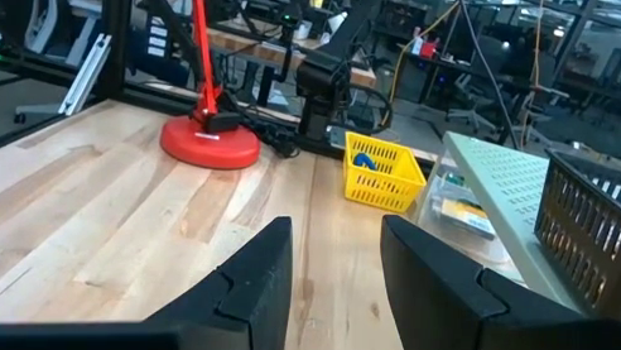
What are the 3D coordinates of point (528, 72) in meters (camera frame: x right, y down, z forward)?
(2.214, -1.040, 4.146)

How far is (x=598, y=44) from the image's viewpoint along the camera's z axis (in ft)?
13.314

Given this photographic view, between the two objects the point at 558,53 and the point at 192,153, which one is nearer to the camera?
the point at 192,153

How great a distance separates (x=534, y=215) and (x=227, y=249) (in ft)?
0.912

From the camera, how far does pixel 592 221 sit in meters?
0.193

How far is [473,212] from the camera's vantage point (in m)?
0.552

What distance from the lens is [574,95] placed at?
13.730ft

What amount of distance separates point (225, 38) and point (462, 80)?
10.061 feet

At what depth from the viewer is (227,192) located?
521mm

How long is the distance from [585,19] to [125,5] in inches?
186.23

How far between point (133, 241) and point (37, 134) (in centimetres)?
26.0

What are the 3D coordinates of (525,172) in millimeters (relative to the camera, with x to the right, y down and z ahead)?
(201, -2, 382)

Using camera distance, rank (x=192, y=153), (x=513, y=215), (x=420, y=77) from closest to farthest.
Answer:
(x=513, y=215) < (x=192, y=153) < (x=420, y=77)

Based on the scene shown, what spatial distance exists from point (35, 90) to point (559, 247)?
2.498ft

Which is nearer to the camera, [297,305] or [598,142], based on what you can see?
[297,305]

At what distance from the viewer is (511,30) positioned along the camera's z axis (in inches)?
162.32

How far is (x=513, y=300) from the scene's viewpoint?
0.065 metres

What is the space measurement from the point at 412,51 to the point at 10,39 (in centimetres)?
345.2

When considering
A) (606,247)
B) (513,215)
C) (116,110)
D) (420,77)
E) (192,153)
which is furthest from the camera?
(420,77)

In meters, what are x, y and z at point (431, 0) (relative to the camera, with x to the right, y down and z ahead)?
(1.161, -1.679, 3.920)

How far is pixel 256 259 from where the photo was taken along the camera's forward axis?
0.079 metres

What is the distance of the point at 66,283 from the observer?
1.065 ft

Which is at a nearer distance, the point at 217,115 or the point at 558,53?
the point at 217,115
